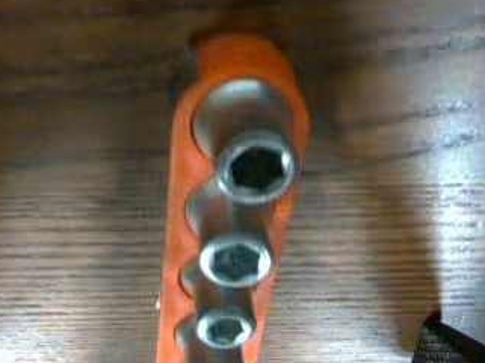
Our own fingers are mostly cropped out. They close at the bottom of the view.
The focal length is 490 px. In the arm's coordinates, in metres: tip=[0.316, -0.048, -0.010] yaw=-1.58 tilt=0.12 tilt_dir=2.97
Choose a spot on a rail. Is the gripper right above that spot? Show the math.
Rail: at (176, 286)
Going straight down, the gripper lands at: (180, 351)
Gap right in the picture ≈ 0.000 m
Gap up in the picture ≈ 0.026 m
Picture right, in the arm's axes = (cos(yaw), sin(yaw)) = (cos(-1.58), sin(-1.58)) = (-0.009, -1.000)
Picture up, in the arm's axes = (-sin(yaw), cos(yaw)) = (1.000, -0.009)
Move = gap right · picture right + gap up · picture up = 0.000 · (-0.009, -1.000) + 0.026 · (1.000, -0.009) = (0.026, 0.000) m
Target = tip + move = (0.316, -0.048) + (0.026, 0.000) = (0.342, -0.048) m
Length of the move = √(0.026² + 0.000²) = 0.026 m
Lined up (within 0.02 m)? 0.026 ≥ 0.02, so no
